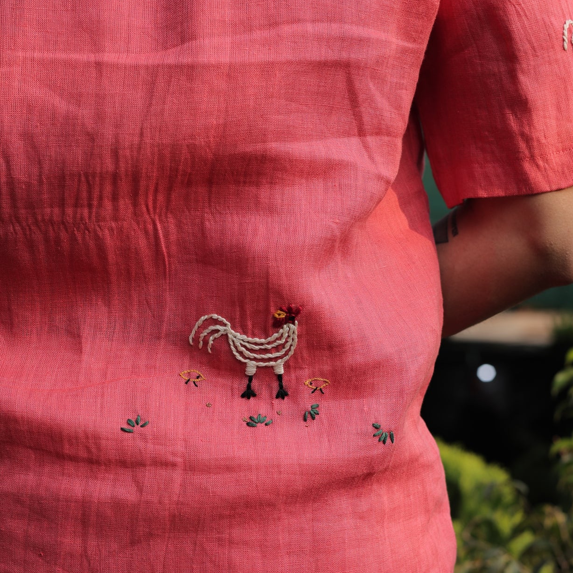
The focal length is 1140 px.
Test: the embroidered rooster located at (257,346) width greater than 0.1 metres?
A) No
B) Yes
A
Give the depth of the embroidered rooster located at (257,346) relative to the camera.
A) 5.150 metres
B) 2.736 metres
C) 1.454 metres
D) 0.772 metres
D
